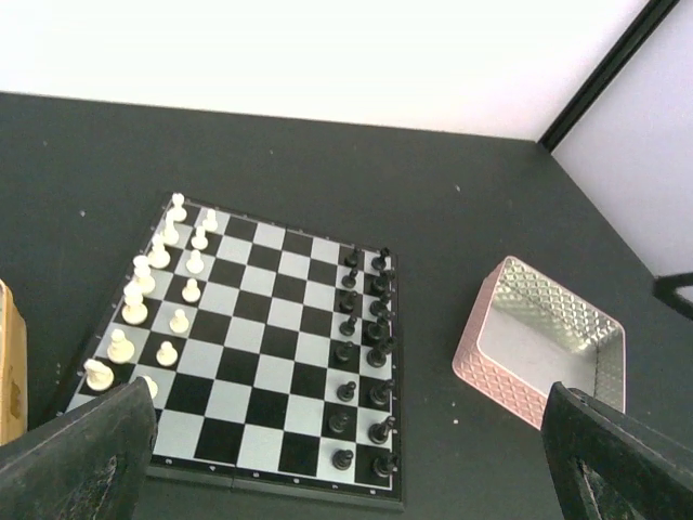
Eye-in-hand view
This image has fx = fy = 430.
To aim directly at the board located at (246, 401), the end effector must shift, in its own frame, down.
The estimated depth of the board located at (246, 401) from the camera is 35.2 cm.
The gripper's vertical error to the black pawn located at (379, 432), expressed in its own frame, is 21.3 cm down.
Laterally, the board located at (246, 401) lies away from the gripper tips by 8.8 cm left.
